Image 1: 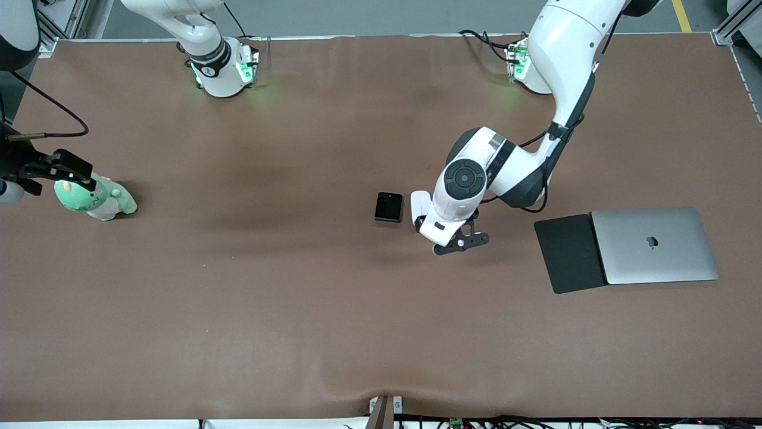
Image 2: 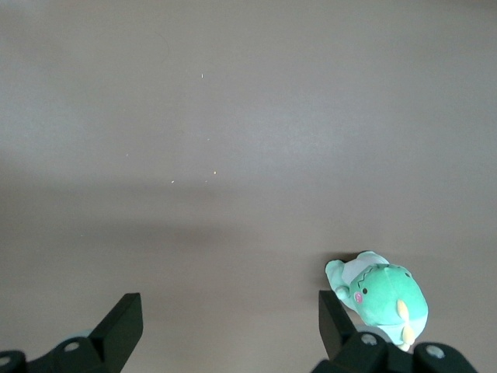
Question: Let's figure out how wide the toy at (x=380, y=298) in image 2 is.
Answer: Roughly 9.6 cm

